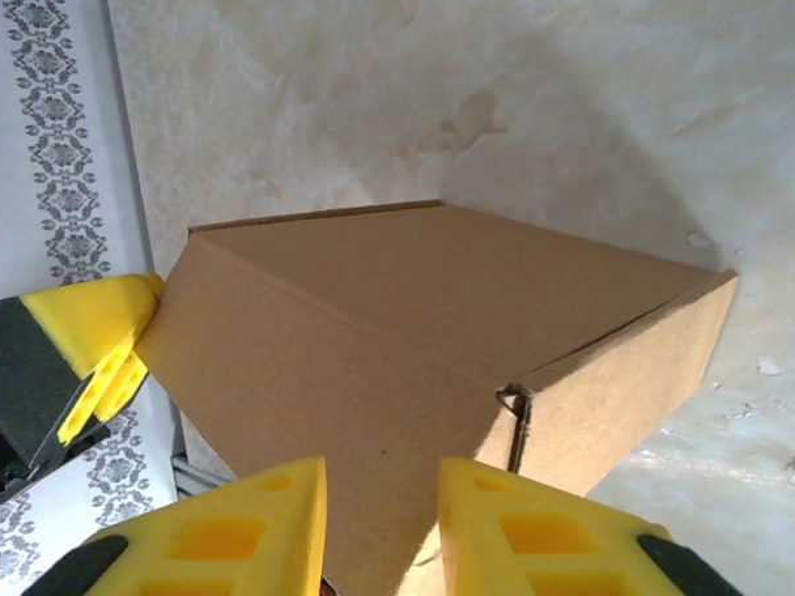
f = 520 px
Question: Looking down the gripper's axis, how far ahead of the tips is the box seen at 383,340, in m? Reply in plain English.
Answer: That'd be 0.036 m.

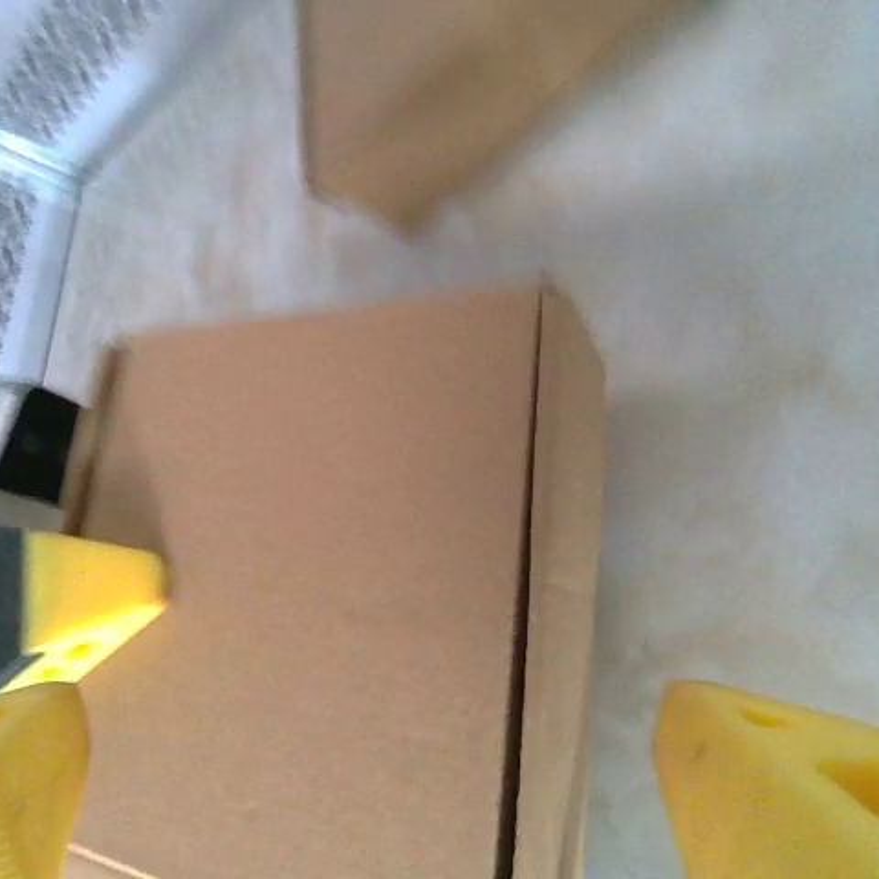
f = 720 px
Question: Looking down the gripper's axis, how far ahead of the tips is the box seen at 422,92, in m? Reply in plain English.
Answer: That'd be 0.208 m.

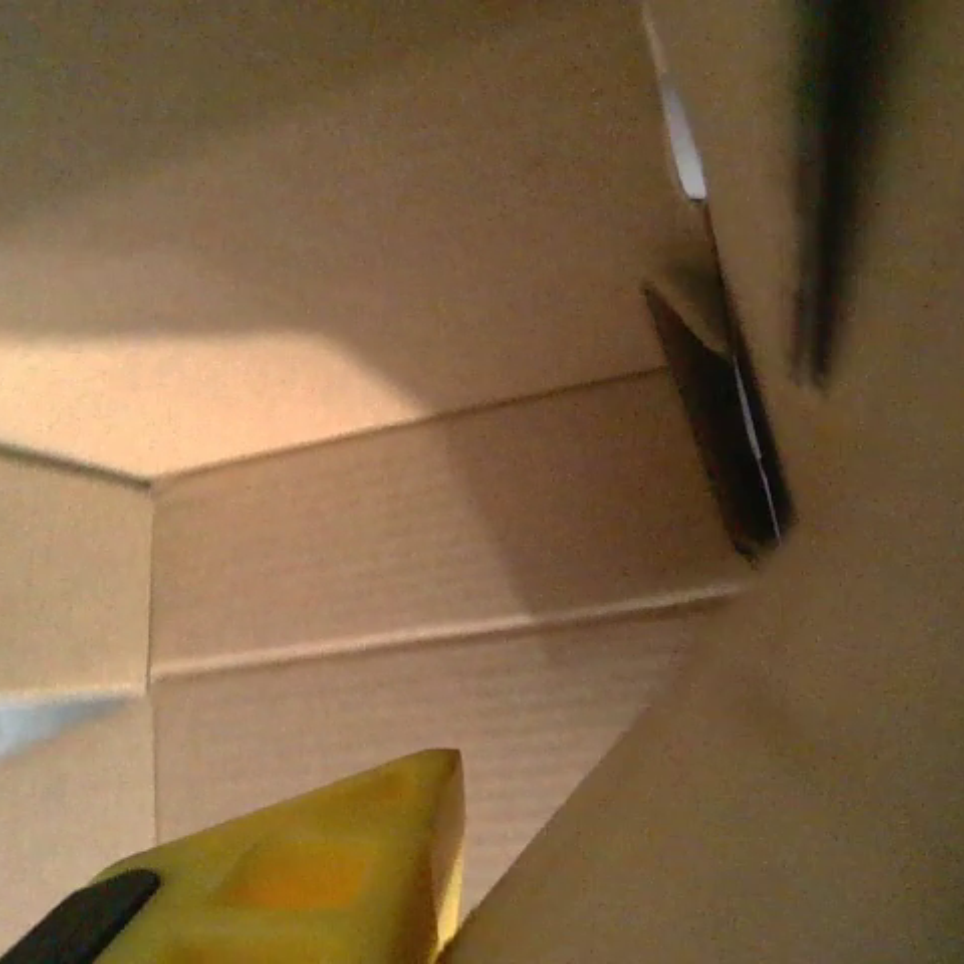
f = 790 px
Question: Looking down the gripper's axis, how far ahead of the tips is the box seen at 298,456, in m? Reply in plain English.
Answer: That'd be 0.107 m.

